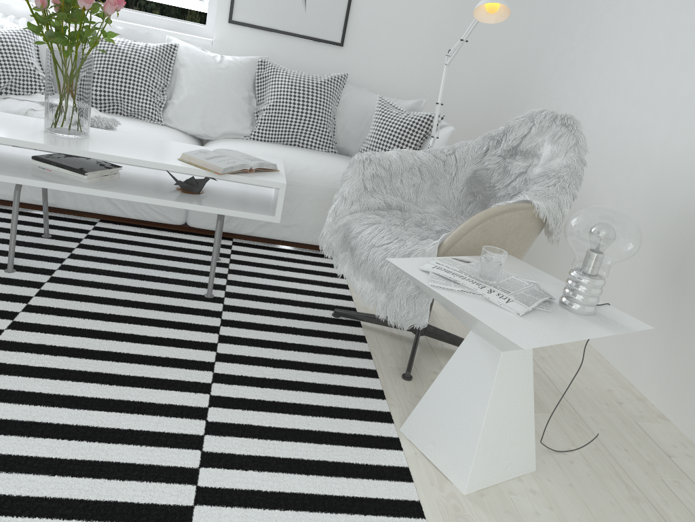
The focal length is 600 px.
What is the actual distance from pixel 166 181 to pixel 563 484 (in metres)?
1.86

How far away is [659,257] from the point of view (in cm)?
239

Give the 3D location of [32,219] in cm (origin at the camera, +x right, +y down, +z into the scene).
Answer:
(-148, -19, 283)

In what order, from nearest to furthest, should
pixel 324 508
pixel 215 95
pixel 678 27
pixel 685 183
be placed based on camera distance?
pixel 324 508, pixel 685 183, pixel 678 27, pixel 215 95

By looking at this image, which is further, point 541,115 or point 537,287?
point 541,115

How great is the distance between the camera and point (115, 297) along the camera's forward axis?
7.41ft

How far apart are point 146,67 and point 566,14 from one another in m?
2.35

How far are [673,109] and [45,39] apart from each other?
2.42 meters

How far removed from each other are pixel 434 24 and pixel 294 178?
1605 mm

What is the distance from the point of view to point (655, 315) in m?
2.37

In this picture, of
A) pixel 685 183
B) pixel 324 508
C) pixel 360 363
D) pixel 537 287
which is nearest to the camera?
pixel 324 508

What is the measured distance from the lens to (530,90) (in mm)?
3715

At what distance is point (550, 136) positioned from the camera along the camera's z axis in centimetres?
231

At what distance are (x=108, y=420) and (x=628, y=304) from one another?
2059 mm

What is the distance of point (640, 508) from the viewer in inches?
66.5

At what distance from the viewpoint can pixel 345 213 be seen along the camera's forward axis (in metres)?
2.28

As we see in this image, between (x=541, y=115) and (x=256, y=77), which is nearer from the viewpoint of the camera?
(x=541, y=115)

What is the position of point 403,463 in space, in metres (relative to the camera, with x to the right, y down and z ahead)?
(0.16, 0.56, 1.67)

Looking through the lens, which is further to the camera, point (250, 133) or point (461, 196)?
point (250, 133)

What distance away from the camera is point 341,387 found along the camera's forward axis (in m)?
1.97

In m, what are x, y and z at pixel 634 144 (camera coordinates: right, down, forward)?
(1.26, -0.51, 2.64)

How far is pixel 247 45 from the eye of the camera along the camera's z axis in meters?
3.75

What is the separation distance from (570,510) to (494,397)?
0.38 metres
